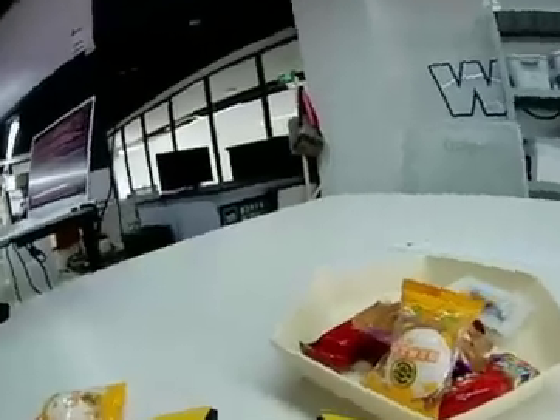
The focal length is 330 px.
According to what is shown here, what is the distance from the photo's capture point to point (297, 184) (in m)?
2.79

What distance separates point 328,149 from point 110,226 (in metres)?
3.38

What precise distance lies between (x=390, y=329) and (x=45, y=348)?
33.9cm

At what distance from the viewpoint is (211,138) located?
4.53 m

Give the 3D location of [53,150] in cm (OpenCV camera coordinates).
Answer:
(-57.7, -18.2, 69.2)

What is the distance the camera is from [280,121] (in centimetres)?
383.4

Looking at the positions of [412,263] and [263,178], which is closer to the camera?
[412,263]

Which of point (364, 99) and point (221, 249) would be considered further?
point (364, 99)

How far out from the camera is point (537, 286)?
0.20 m

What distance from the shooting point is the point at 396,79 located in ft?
7.96

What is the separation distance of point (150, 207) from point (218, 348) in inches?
106.38

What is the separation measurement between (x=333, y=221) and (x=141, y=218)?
254.2cm

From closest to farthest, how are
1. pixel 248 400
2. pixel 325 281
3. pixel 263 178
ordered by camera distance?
pixel 248 400 < pixel 325 281 < pixel 263 178

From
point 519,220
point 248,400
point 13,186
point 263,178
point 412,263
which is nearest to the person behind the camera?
point 248,400

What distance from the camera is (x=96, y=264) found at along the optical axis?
778 mm

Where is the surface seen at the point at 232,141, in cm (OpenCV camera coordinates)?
(-62.2, -94.4, 433.3)

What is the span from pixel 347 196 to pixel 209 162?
223.3cm

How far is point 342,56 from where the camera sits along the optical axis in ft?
8.37

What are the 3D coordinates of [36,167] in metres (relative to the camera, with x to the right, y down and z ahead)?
(-0.678, -0.154, 0.733)

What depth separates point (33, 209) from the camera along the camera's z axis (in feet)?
2.38

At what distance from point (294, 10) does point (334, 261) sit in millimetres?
3031

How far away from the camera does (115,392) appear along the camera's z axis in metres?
0.18
